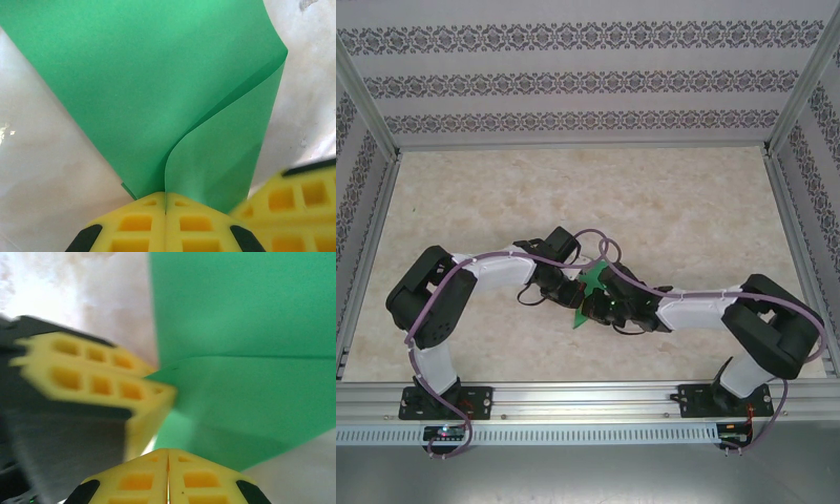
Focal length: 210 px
Euclidean distance to the paper at x=247, y=410 from fingertips	40mm
